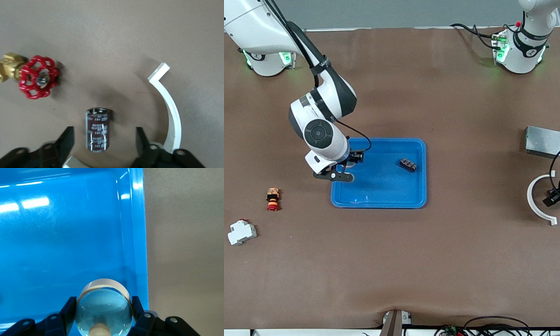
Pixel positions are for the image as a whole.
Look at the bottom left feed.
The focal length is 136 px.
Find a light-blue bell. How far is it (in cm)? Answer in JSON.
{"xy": [104, 308], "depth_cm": 12.2}
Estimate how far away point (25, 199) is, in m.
0.164
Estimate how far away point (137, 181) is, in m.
0.132
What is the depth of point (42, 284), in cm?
20.1
